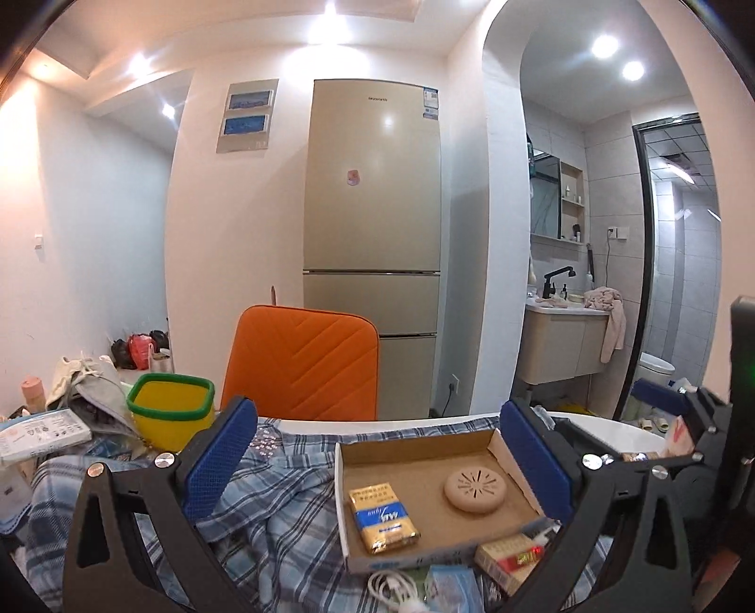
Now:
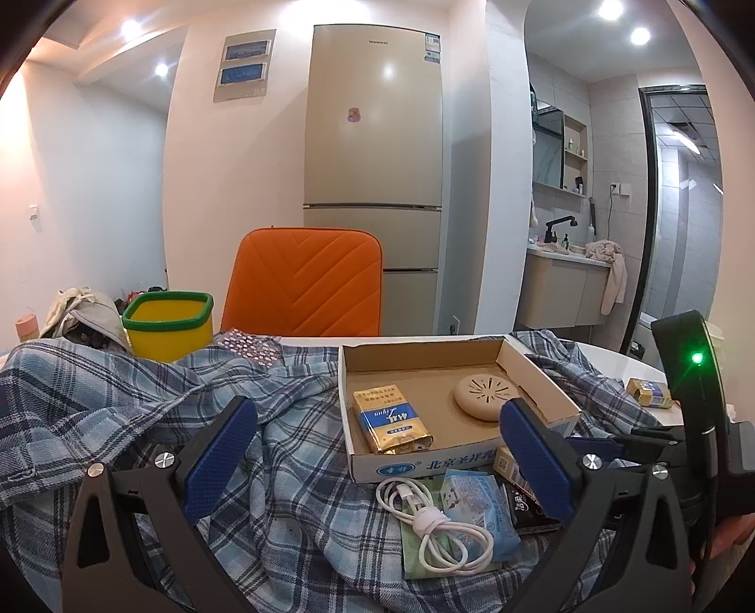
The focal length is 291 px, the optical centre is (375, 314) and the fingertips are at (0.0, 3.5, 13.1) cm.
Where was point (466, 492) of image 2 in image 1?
[445, 587]
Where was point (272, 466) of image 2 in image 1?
[277, 557]
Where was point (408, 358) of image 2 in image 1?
[401, 451]
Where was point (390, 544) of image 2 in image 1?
out of view
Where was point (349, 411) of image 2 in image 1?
[345, 508]
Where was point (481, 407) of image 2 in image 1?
[468, 502]
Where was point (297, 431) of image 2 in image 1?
[298, 523]
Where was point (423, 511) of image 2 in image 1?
[408, 601]
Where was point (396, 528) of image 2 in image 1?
[384, 612]
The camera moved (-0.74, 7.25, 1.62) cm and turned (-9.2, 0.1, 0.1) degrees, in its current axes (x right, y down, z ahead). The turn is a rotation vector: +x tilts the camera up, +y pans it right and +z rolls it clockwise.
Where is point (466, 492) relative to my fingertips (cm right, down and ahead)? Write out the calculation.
Match in image 1: (445, 587)
Lens distortion: too large to triangulate
Depth by eye: about 17.6 cm
Right of the camera: about 6.6 cm
Down from the camera: about 13.0 cm
From the fingertips = (right, down, depth) - fingertips = (6.6, 13.0, 17.6) - (0.0, 3.5, 13.1) = (6.6, 9.5, 4.5) cm
Would the fingertips close on that exact spot? no
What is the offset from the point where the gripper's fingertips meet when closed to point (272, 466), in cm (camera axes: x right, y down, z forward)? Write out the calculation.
Match in image 1: (277, 557)
Lens distortion: too large to triangulate
Depth by eye: about 21.2 cm
Right of the camera: about -8.7 cm
Down from the camera: about 12.9 cm
From the fingertips = (right, down, depth) - fingertips = (-8.7, 12.9, 21.2) - (0.0, 3.5, 13.1) = (-8.7, 9.4, 8.1) cm
Would the fingertips close on that exact spot? no
